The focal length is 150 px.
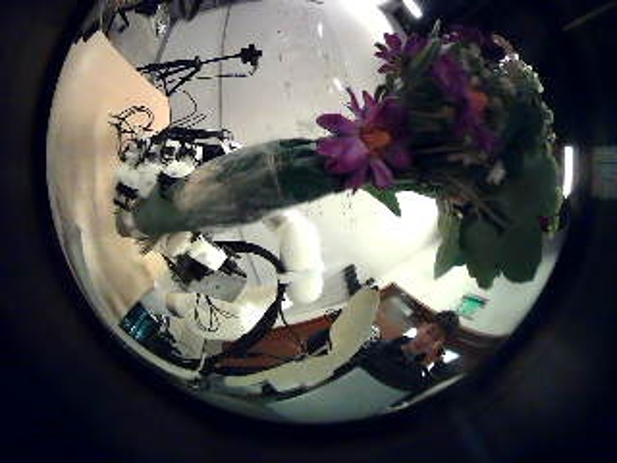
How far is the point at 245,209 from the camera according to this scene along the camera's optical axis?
66 millimetres

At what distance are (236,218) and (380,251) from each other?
1.57m

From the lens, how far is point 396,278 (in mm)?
1034

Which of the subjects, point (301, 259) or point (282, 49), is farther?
point (282, 49)

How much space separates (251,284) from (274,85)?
1785 millimetres

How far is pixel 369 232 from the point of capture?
3.844 ft

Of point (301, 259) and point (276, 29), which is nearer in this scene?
point (301, 259)

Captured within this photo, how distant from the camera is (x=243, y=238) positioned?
1006 millimetres

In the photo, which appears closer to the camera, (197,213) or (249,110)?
(197,213)

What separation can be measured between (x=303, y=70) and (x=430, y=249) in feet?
8.19

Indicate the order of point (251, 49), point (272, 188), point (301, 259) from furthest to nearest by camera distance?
point (251, 49), point (301, 259), point (272, 188)

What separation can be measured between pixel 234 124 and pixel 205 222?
1.19 meters

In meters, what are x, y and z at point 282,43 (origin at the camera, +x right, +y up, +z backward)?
(-0.298, 1.191, -1.281)

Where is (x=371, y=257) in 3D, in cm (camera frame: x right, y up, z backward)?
(56.0, -93.8, -111.9)

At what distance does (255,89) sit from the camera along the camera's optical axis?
3.814 feet

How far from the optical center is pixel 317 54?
1380mm

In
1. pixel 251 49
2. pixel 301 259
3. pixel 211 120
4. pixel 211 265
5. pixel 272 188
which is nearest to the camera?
pixel 272 188

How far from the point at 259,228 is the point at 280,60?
1.53m

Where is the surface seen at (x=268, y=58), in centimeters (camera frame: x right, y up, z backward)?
(-40.6, 94.9, -122.5)

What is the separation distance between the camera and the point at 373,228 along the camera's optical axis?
3.900 ft

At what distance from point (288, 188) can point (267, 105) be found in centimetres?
125.2

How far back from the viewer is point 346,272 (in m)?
1.01

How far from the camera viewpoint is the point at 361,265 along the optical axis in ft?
3.54
